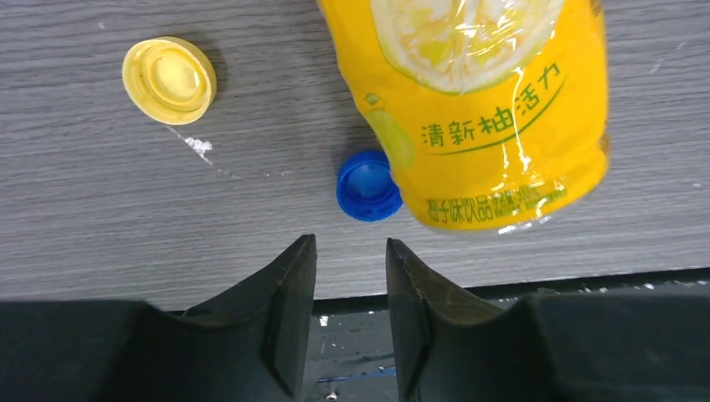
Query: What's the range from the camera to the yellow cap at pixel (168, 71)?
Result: around 13.6 cm
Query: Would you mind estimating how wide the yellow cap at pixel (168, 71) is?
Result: around 3.2 cm
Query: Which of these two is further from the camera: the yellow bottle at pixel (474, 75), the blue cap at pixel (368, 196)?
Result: the blue cap
